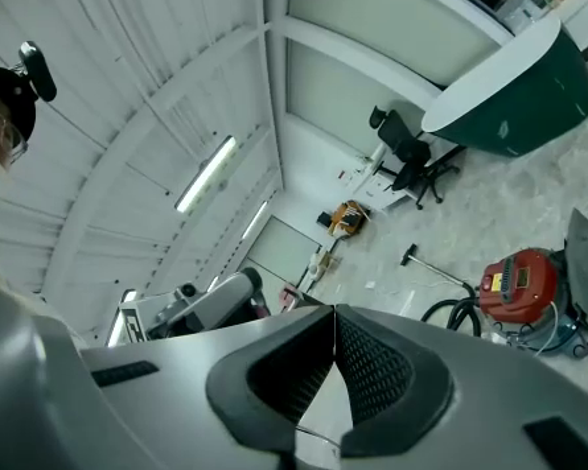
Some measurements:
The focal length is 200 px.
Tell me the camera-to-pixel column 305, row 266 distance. ~6.81 meters
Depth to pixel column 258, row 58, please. ~2.11 meters
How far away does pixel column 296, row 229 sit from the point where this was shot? ~6.66 meters
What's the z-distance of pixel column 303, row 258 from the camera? ~6.80 meters
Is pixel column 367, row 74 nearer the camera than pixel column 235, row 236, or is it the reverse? pixel column 367, row 74
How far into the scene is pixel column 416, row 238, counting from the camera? ~1.87 meters
